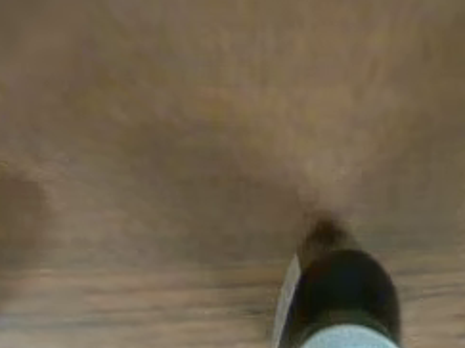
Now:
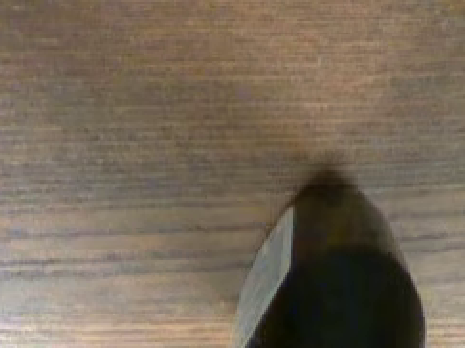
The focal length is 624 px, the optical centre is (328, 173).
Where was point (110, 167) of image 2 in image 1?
[159, 239]
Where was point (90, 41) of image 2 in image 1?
[150, 150]
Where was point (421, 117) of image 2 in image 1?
[384, 200]
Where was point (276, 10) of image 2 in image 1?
[279, 128]
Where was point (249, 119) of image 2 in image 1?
[260, 203]
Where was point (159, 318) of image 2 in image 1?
out of view
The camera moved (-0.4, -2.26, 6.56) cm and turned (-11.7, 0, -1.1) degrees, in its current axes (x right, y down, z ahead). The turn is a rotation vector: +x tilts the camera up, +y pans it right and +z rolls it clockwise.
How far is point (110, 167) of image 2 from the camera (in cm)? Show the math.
Same point in image 1: (159, 239)
Lens distortion: small
With the camera's turn undone = (159, 239) rotated by (11.7, 0, 1.1) degrees = (159, 108)
Parallax in y = 108 - 167 = -59 px
Pixels from centre = 108 - 173 = -65 px
Depth = (focal length · move down - pixels from centre · move ahead) / parallax = (624 · (-2.26) - (-65) · 6.56) / (-59) = (-1410.24 - (-426.4)) / (-59) = -983.84 / (-59) = 16.7 cm
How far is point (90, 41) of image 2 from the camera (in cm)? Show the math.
Same point in image 1: (150, 150)
Lens distortion: small
With the camera's turn undone = (150, 150) rotated by (11.7, 0, 1.1) degrees = (146, 16)
Parallax in x = 146 - 90 = 56 px
Pixels from centre = 146 - 328 = -182 px
Depth = (focal length · move right - pixels from centre · move ahead) / parallax = (624 · (-0.4) - (-182) · 6.56) / 56 = (-249.6 - (-1193.92)) / 56 = 944.32 / 56 = 16.9 cm
